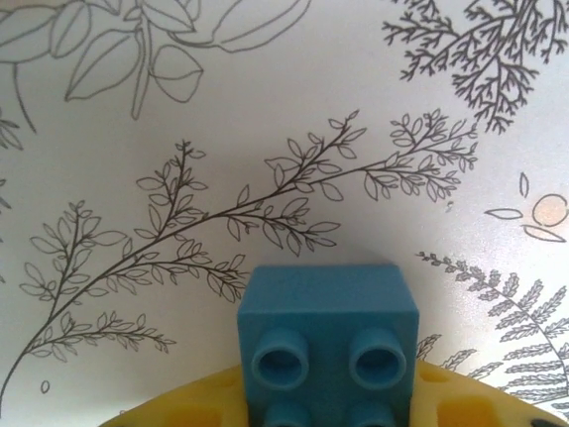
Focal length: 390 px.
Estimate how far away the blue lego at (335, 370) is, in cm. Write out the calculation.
True size ≈ 3.1 cm
Edge pixels: (243, 370), (413, 370)
Size in the image = 413 − 243 = 170 px
Depth = focal length × true size ÷ size in the image = 390 × 3.1 ÷ 170 = 7.1 cm
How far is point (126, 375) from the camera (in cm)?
9.4
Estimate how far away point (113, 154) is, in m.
0.075
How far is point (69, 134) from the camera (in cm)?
7.4
